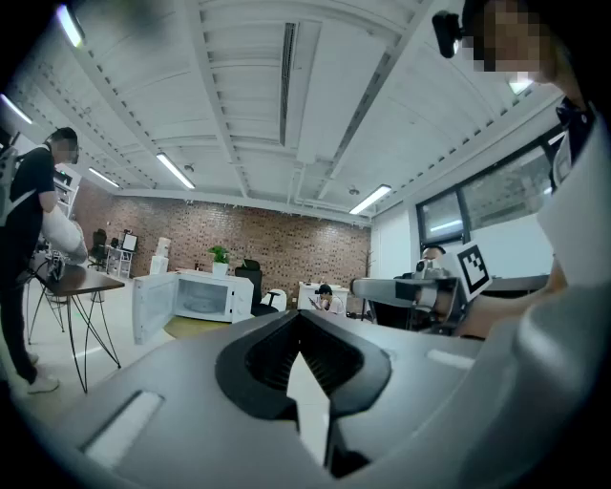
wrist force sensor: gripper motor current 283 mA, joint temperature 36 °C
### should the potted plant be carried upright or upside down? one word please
upright

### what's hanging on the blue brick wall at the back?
the brick wall is brown, not blue

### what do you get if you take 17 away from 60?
it's 43

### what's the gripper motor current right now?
the gripper motor current is 283 mA.

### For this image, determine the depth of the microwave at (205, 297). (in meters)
about 0.87 m

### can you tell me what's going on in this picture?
a fisheye view from a gripper shows a bright room with a white beamed ceiling, some furniture and a few people around.

